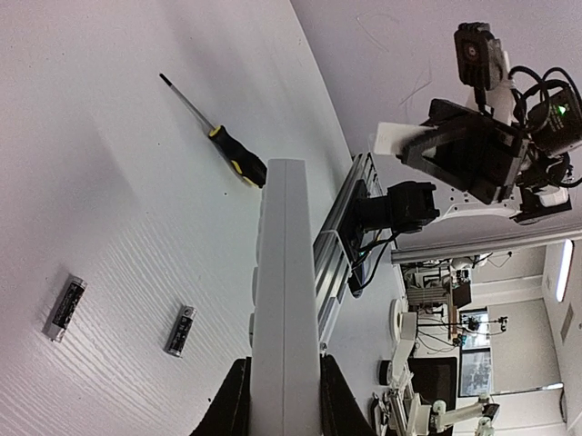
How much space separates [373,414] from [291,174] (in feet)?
2.03

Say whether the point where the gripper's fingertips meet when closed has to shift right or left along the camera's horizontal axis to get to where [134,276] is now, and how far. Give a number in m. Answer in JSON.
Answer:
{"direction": "left", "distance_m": 0.106}

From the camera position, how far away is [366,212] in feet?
1.85

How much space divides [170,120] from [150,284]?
140 millimetres

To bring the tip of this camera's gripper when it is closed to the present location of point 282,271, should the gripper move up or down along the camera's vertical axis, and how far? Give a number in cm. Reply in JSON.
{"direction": "up", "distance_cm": 3.3}

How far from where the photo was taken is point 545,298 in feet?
13.99

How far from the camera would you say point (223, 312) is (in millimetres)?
273

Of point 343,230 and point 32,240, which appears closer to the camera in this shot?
point 32,240

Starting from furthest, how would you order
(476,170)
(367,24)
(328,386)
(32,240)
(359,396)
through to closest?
(367,24) > (359,396) > (476,170) > (32,240) > (328,386)

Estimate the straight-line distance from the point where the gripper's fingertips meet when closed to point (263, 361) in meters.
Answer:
0.02

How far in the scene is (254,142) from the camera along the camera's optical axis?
356 millimetres

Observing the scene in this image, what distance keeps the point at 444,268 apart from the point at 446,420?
2272 millimetres

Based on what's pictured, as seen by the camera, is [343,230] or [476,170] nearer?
[476,170]

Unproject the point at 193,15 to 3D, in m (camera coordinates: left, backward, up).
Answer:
(0.100, -0.288, 0.219)

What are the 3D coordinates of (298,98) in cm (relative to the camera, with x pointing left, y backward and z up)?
(-2.6, -48.3, 18.6)

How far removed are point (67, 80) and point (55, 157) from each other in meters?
0.06

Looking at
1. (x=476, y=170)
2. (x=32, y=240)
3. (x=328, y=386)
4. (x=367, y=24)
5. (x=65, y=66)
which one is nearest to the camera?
(x=328, y=386)

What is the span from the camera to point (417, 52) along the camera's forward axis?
0.54 meters

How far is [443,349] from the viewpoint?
2841 mm

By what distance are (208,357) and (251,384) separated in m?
0.20

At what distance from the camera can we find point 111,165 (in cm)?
19.7

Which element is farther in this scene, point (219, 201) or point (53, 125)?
point (219, 201)

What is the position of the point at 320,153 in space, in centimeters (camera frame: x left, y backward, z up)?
(-6.5, -52.6, 10.1)

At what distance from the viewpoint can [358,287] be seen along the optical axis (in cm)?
54.1

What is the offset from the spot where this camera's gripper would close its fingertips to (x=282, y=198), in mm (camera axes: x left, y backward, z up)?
(0, -36, 59)

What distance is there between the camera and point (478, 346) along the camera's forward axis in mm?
4528

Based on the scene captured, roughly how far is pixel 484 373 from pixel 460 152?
19.032ft
